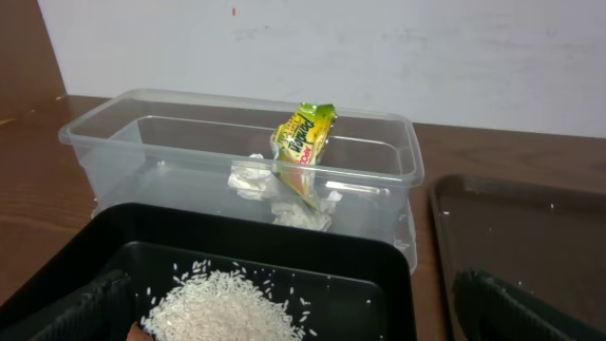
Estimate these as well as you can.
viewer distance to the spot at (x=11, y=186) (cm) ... 40.8
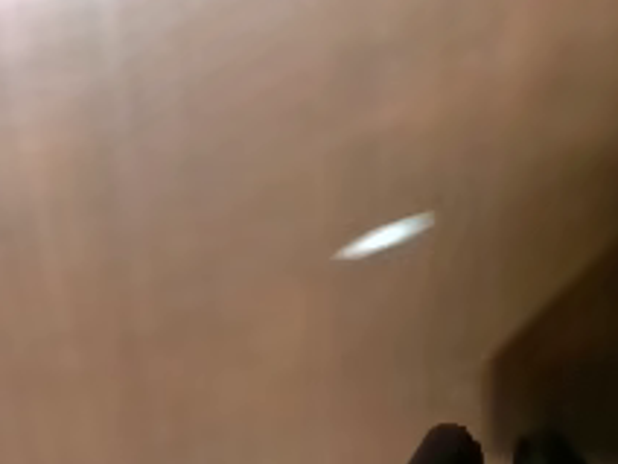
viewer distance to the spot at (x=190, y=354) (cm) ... 10.2
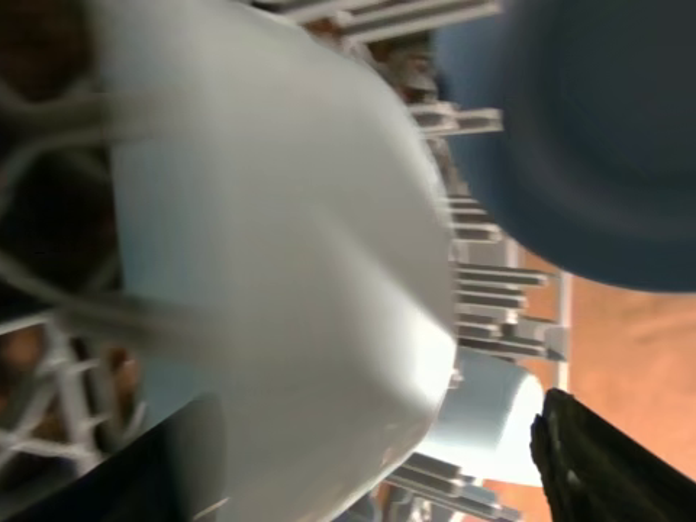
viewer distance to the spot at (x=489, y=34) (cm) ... 22.6
